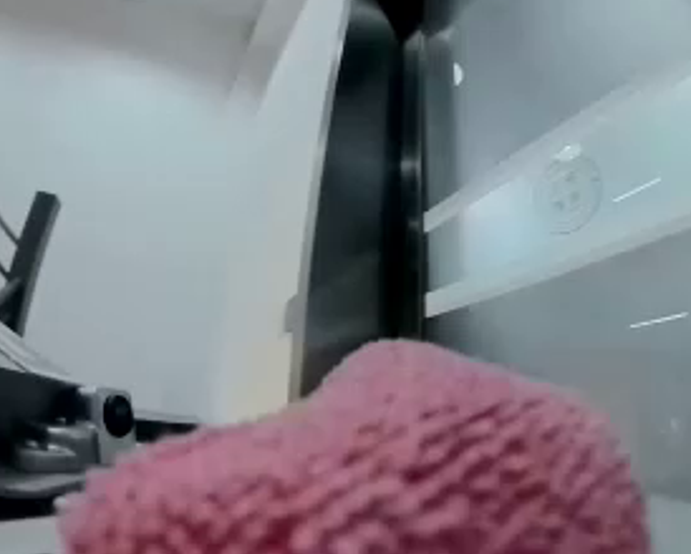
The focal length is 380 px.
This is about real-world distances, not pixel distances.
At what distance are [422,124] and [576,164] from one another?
0.53m

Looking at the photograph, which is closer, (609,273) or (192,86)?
(609,273)

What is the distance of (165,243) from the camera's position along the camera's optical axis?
3.76 metres

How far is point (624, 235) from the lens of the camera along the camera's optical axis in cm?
40.0

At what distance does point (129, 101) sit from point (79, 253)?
5.871 ft

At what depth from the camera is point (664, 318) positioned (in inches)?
13.23

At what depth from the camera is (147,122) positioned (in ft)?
13.07

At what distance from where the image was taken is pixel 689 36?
317 mm

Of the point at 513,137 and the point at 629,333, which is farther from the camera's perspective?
the point at 513,137

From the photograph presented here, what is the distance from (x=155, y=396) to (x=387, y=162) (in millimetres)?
3350

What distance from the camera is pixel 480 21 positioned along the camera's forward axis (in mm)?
786

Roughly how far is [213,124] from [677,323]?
4.76 meters

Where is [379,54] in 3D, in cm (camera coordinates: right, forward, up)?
(8.7, 111.0, 71.5)

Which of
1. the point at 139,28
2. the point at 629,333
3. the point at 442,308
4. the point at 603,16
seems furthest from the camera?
the point at 139,28

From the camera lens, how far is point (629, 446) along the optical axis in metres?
0.35

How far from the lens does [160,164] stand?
3.93 m

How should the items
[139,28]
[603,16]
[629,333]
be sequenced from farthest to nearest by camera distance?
[139,28] → [603,16] → [629,333]

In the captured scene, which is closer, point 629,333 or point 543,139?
point 629,333

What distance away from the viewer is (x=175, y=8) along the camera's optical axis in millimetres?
4322

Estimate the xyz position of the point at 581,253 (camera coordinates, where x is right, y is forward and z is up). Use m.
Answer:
(0.325, 0.460, 0.032)

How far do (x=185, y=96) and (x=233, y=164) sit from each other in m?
1.06

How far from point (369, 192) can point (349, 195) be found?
0.191 ft

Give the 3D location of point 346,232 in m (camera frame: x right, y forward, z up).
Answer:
(0.001, 0.880, 0.102)
